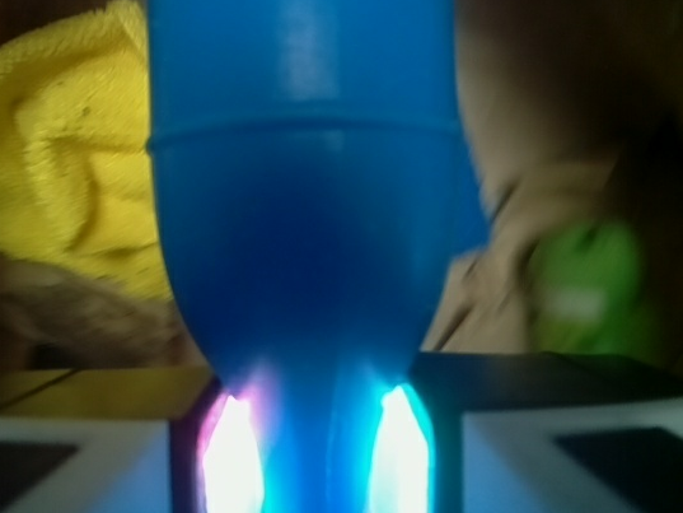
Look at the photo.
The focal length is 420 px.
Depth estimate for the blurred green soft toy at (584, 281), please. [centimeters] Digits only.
14.8

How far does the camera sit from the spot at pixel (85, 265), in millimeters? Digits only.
134

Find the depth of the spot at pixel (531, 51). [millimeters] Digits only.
159

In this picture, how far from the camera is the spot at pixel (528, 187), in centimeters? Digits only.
16.6

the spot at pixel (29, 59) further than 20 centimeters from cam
No.

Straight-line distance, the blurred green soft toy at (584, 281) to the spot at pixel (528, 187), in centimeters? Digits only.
4.1

